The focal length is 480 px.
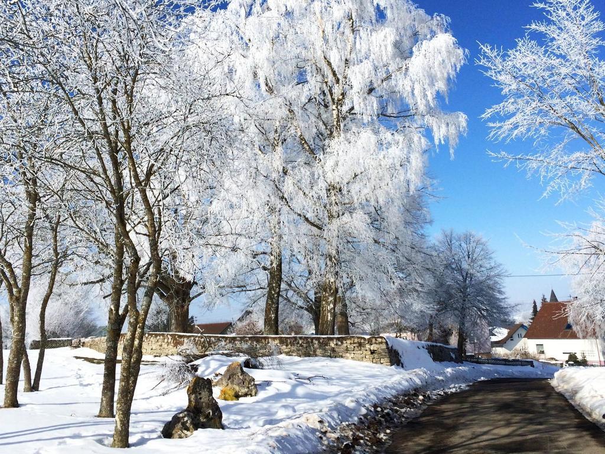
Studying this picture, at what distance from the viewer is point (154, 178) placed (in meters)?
7.53

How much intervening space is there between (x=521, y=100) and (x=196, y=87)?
616 centimetres

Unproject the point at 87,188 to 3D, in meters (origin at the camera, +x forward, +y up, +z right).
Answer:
(7.08, 0.57, -3.17)

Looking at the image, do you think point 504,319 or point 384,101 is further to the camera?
point 504,319

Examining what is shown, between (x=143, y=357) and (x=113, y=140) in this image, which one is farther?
(x=143, y=357)

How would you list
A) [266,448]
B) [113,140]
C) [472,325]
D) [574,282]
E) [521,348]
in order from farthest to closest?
[521,348] > [472,325] > [574,282] > [113,140] > [266,448]

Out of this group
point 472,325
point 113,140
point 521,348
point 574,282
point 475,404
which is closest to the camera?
point 113,140

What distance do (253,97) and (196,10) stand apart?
926 cm

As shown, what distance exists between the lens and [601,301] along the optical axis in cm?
1365

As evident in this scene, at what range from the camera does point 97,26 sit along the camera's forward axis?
486 centimetres

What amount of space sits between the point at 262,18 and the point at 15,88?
13456 millimetres

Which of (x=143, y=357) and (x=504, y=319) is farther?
(x=504, y=319)

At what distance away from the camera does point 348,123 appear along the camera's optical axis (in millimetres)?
17234

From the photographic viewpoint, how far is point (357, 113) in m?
16.7

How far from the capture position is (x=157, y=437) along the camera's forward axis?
6.32m

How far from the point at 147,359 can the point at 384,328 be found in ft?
74.5

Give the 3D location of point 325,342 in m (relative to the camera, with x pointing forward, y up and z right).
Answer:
(14.59, -3.51, 0.69)

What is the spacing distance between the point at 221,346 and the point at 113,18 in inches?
476

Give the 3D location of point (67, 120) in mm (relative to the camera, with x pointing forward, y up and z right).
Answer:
(5871, 1296, -2871)

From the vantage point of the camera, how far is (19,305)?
8.40 meters

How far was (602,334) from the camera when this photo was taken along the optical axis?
32.7 m

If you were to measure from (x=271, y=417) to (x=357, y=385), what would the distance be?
3657 millimetres

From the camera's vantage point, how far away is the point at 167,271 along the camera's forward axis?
303 inches
